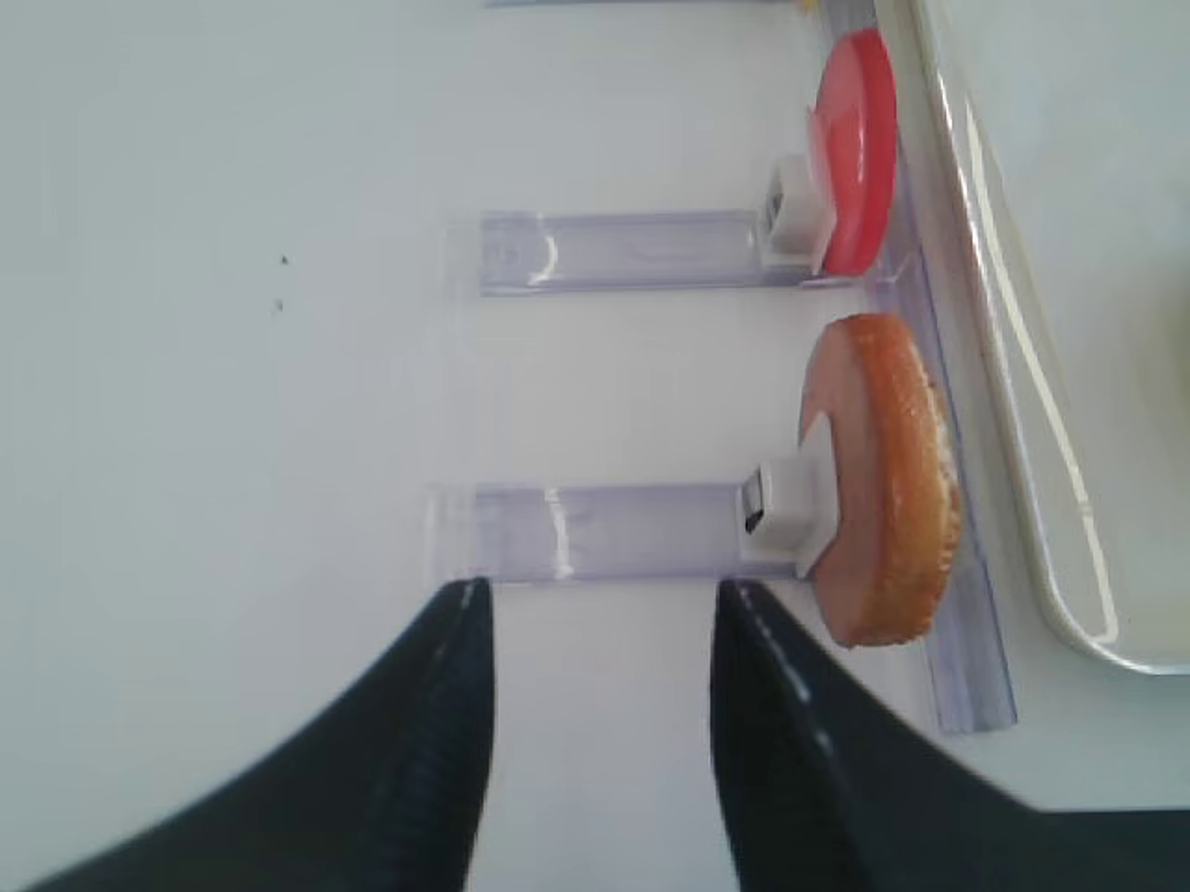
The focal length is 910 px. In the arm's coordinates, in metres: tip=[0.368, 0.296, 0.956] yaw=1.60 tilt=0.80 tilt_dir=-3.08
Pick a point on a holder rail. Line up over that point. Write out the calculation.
Holder rail: at (595, 530)
Going straight down, the gripper lands at: (621, 734)
Offset right in the image ≈ -0.007 m
Offset up in the image ≈ 0.066 m
Image right, in the arm's axes = (cos(yaw), sin(yaw)) = (cos(1.60), sin(1.60)) = (-0.029, 1.000)
Image up, in the arm's axes = (-sin(yaw), cos(yaw)) = (-1.000, -0.029)
Move = offset right × image right + offset up × image up = -0.007 × (-0.029, 1.000) + 0.066 × (-1.000, -0.029) = (-0.066, -0.009) m
New position = tip + move = (0.368, 0.296) + (-0.066, -0.009) = (0.302, 0.287) m
Distance to move = √((-0.066)² + (-0.009)²) = 0.067 m
Lined up to begin with (within 0.02 m)? 0.067 ≥ 0.02, so no
